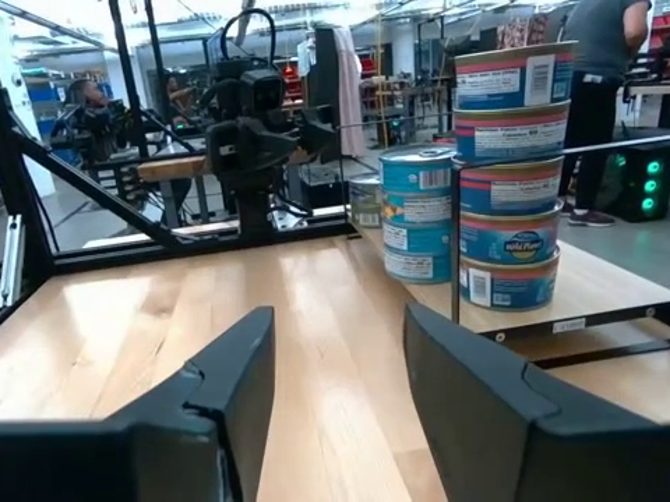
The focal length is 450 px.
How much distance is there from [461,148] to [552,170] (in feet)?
0.226

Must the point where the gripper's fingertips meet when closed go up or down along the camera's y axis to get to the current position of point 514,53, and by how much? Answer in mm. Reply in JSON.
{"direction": "up", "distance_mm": 155}

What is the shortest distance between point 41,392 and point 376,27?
523.4cm

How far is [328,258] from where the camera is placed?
0.683m

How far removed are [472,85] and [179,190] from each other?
216.0 cm

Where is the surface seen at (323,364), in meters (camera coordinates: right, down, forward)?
(-0.012, 0.104, 0.418)

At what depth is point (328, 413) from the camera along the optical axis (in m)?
0.355

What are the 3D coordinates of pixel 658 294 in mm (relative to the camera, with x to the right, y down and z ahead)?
(265, 36, 399)

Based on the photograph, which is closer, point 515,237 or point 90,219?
point 515,237

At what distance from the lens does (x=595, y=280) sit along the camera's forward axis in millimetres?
432

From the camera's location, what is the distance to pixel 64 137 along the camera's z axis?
199.7 cm

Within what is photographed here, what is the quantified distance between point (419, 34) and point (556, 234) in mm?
5189

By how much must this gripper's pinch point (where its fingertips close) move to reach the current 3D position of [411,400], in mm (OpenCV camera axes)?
(58, 99, 254)

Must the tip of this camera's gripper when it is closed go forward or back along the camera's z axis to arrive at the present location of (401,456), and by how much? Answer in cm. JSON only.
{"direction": "forward", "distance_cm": 20.0}

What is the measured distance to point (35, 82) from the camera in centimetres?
453.4

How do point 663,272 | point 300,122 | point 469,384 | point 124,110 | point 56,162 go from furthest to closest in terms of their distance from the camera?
point 124,110 > point 663,272 > point 56,162 > point 300,122 > point 469,384

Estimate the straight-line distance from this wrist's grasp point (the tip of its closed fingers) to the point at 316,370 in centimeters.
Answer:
31.6

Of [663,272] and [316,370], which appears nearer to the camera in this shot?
[316,370]

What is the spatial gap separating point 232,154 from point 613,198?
11.646 feet

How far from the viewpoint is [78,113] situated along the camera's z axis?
206.4 centimetres

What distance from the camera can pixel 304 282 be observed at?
604 mm

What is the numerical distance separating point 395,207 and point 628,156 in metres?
3.468

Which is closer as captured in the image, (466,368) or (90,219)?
(466,368)

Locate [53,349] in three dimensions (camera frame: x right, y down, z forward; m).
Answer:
(-0.316, 0.111, 0.483)

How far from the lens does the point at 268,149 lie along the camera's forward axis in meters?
0.535

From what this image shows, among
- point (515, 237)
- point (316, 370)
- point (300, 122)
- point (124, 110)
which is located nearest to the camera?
point (515, 237)

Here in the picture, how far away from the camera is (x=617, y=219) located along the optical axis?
10.974ft
